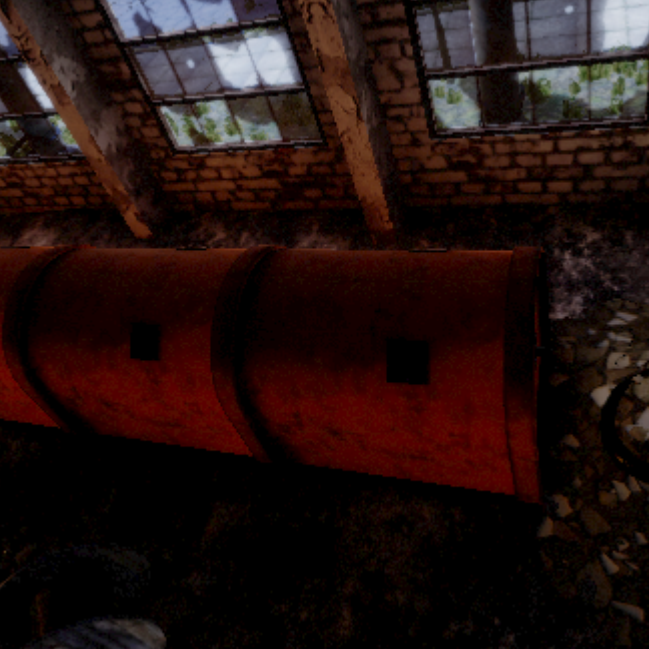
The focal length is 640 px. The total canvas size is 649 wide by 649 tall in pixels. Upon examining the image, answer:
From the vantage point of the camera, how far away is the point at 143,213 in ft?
36.4

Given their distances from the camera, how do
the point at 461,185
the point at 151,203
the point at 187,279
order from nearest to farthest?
the point at 187,279 → the point at 461,185 → the point at 151,203

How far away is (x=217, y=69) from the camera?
16.8 metres

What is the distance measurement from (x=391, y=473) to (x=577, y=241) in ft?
13.9

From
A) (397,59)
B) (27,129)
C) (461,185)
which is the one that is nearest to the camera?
(397,59)

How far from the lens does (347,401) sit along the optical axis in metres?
6.51

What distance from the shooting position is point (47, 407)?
8623 mm

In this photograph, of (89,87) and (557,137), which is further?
(89,87)

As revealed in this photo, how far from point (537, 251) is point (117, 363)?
477cm

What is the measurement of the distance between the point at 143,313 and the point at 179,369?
2.53ft

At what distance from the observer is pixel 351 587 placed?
23.1 ft

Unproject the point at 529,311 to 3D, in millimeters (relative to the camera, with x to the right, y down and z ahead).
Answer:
(1812, -148, 5716)

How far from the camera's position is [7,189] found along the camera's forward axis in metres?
12.9

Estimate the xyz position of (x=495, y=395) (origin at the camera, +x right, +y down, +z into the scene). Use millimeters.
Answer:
(1522, 591, 5874)

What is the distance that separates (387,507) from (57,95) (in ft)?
24.5

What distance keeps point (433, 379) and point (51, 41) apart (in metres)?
7.35

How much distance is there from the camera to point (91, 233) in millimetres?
12049

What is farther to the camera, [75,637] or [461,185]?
[461,185]

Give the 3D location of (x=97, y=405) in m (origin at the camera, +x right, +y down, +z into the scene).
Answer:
(-2.84, 0.95, 8.23)

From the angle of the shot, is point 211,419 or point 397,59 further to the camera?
point 397,59

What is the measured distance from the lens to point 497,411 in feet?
19.4

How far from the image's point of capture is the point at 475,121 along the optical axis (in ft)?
39.6

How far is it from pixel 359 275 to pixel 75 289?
11.7ft
